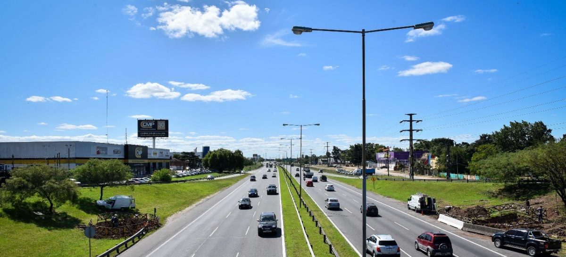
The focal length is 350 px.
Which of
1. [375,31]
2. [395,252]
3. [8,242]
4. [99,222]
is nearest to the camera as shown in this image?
[375,31]

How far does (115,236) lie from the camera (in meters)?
32.0

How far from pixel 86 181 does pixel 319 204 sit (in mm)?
33220

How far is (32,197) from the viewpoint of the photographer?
135 feet

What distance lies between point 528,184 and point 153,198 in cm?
5478

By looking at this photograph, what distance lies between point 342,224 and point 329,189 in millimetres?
35249

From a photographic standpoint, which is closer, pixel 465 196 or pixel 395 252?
pixel 395 252

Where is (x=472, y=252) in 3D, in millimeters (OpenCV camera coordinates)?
(12940, 8444, 24250)

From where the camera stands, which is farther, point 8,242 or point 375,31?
point 8,242

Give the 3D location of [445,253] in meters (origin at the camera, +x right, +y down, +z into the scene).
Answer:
(10.19, 7.84, 22.19)

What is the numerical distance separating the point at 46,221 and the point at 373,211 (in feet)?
112

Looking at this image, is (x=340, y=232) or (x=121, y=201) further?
(x=121, y=201)

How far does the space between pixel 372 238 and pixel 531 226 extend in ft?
60.6

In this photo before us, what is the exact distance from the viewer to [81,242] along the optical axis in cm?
3022

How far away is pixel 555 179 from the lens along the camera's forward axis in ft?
123

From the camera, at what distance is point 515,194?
153ft

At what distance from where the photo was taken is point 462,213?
40031mm

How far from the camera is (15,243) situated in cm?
2758

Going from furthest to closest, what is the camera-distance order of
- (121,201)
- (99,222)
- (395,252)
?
(121,201) > (99,222) > (395,252)

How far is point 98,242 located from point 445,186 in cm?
5153

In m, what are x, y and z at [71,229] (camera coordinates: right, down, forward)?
(-20.28, 9.74, 34.09)

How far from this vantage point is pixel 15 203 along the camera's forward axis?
35.7 m

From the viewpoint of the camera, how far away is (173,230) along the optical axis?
109ft
